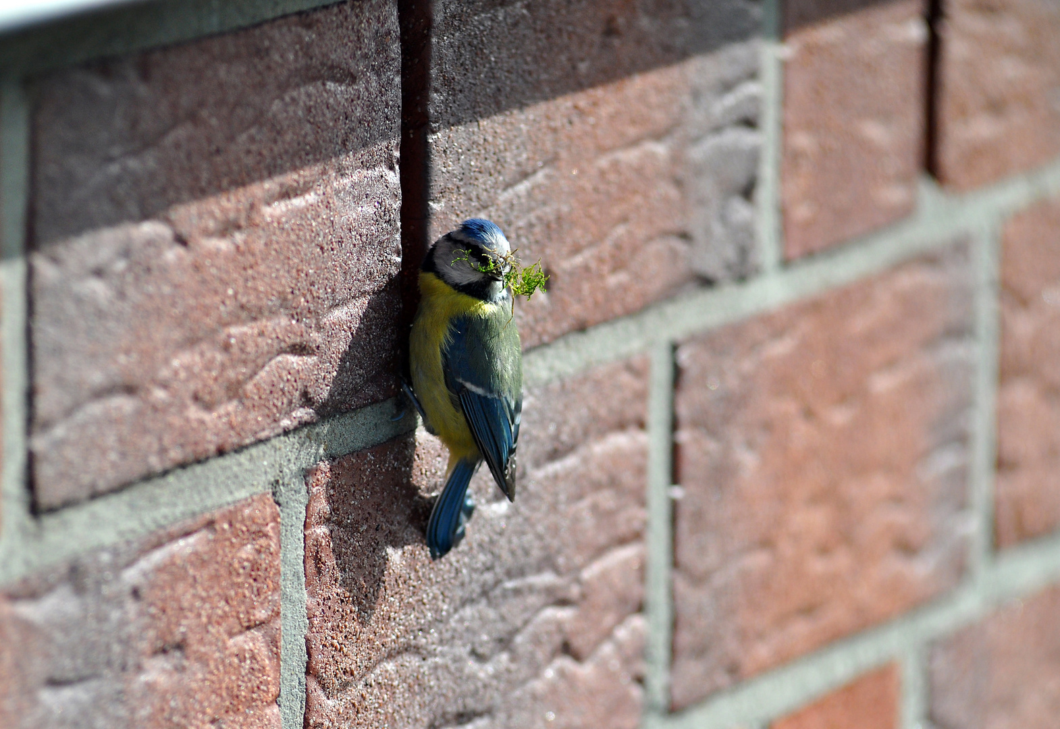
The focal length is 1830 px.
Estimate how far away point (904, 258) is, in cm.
63.9
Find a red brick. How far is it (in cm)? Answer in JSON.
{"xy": [822, 472], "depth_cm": 62.7}
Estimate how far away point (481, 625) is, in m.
0.534
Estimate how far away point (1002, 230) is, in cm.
67.9
